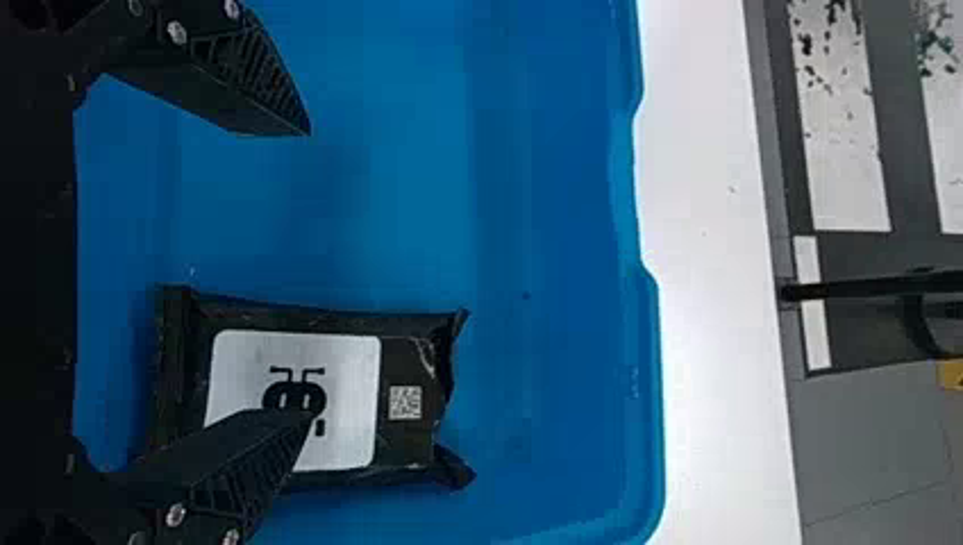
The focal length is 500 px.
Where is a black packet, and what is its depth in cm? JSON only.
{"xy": [232, 339], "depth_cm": 19.9}
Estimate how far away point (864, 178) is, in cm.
169.6
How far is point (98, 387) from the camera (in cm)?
19.2
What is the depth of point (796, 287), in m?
1.44
